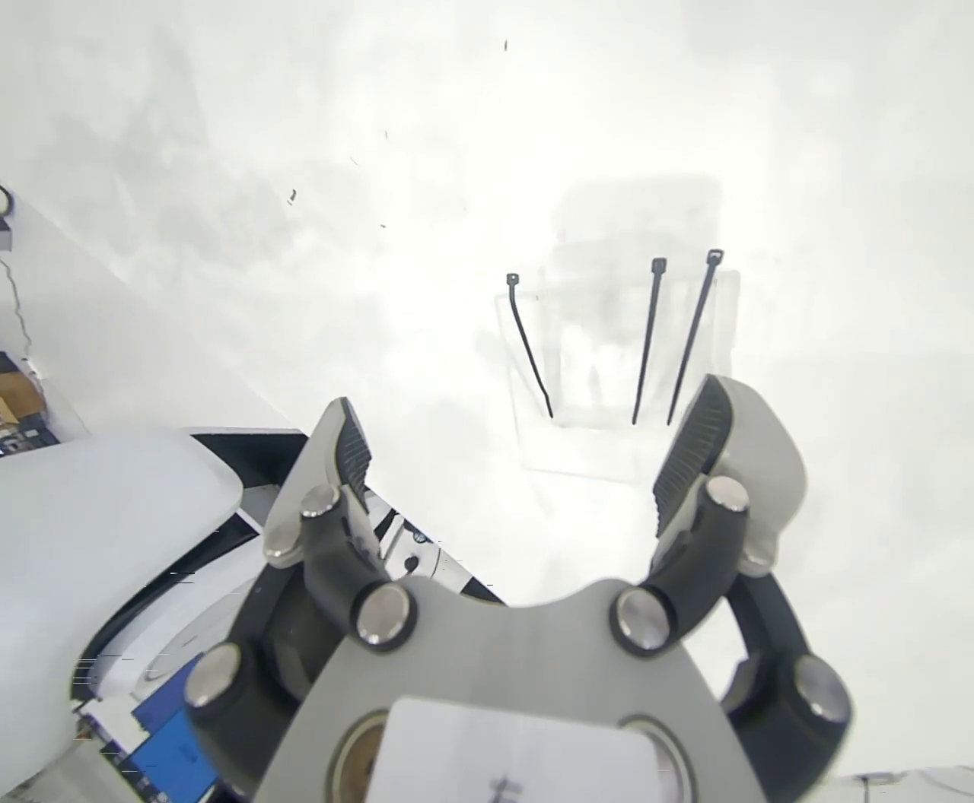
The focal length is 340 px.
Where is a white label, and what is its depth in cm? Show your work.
Location: (441, 751)
Endpoints: (380, 750), (654, 750)
Size in pixels = 654 - 380 = 274 px
Physical size ≈ 3.7 cm
Depth = focal length · physical size / size in pixels = 340 · 3.7 / 274 = 4.6 cm
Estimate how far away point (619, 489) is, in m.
0.21
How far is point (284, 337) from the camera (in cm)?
28.7
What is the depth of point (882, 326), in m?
0.13
